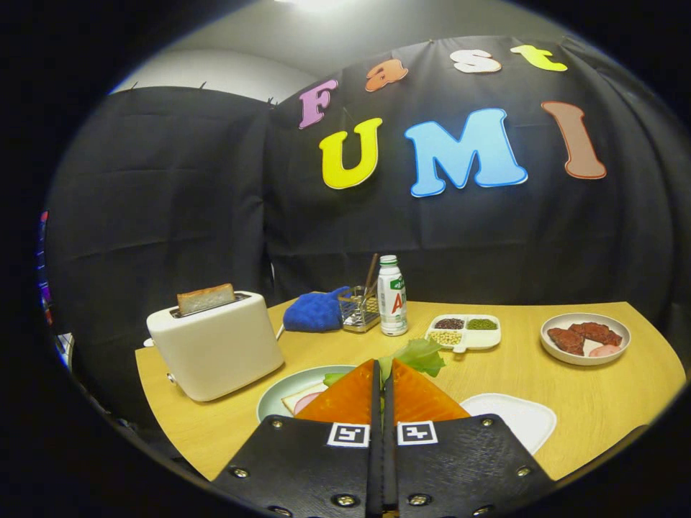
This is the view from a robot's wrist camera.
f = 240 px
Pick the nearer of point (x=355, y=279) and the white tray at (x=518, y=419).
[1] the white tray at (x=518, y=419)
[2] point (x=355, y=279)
[1] the white tray at (x=518, y=419)

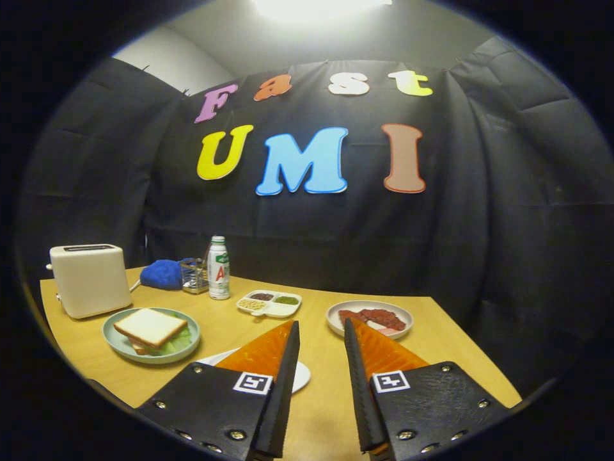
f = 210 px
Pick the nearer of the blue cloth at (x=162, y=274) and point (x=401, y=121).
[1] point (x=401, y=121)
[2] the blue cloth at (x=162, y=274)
[2] the blue cloth at (x=162, y=274)

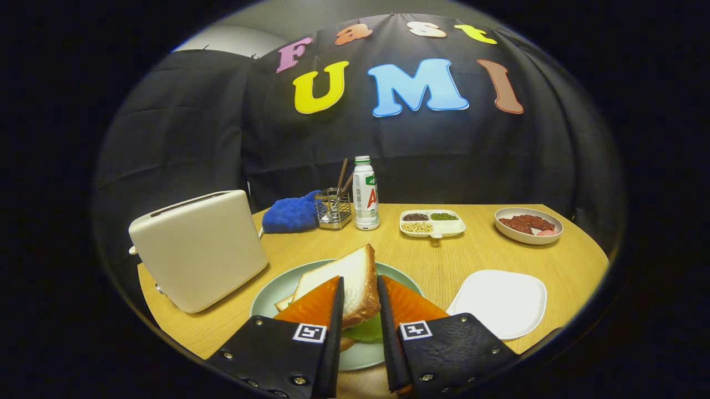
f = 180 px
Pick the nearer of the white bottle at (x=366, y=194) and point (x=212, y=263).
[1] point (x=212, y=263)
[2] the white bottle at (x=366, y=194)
[1] point (x=212, y=263)

